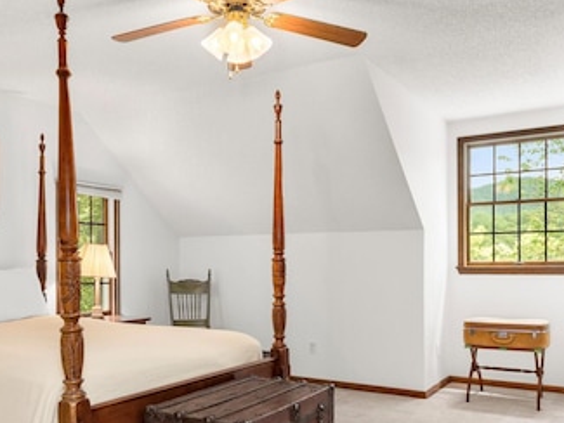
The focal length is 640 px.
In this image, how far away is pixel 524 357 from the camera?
5494mm

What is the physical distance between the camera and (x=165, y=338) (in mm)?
3334

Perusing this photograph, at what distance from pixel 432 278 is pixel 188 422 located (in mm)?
3495

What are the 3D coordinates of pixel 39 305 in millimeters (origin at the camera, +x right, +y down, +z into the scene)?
(-1730, 674, 4424)

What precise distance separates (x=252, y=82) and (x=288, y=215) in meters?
1.43

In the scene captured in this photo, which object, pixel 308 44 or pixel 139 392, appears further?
pixel 308 44

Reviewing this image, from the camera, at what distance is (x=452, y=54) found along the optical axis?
4.16m

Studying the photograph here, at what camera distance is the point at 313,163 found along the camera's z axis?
525 cm

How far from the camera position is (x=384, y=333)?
541 cm

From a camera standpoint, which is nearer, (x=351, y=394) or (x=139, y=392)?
(x=139, y=392)

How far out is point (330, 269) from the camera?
5748 millimetres

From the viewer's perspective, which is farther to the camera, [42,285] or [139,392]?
[42,285]

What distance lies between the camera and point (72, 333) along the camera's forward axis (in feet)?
7.39

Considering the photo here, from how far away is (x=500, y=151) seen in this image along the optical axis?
5.81 meters

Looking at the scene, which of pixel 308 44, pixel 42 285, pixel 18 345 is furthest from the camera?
pixel 42 285

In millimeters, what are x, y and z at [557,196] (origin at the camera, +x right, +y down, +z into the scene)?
(2282, -108, 5507)

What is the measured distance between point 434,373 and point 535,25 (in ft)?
9.85

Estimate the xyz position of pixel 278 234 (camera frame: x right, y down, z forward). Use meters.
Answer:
(-0.02, 0.14, 3.59)

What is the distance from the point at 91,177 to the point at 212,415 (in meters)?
3.54

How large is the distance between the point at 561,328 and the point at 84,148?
4.29m

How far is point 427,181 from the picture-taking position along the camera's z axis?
5391mm

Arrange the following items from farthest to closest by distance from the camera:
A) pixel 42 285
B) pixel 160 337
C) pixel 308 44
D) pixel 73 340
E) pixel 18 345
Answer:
1. pixel 42 285
2. pixel 308 44
3. pixel 160 337
4. pixel 18 345
5. pixel 73 340

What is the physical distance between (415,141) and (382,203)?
0.55m
